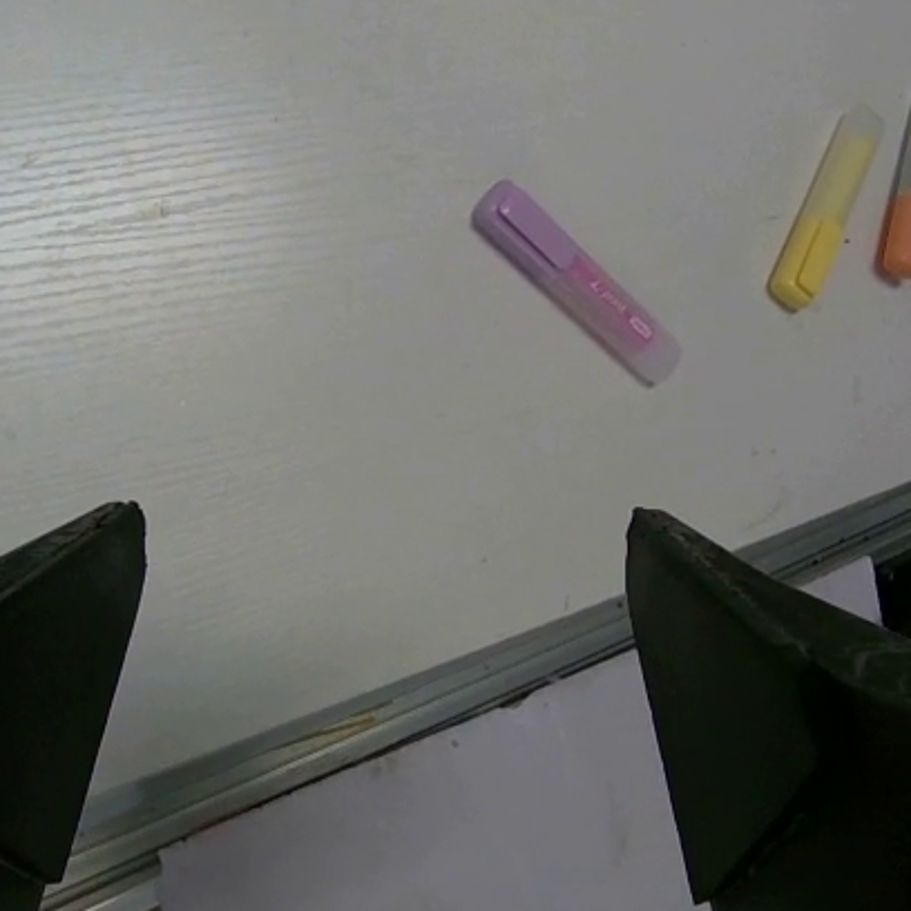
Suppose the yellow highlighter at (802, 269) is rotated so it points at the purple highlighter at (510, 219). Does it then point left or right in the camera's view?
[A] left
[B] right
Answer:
A
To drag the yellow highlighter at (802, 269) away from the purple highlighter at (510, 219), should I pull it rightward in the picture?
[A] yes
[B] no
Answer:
A
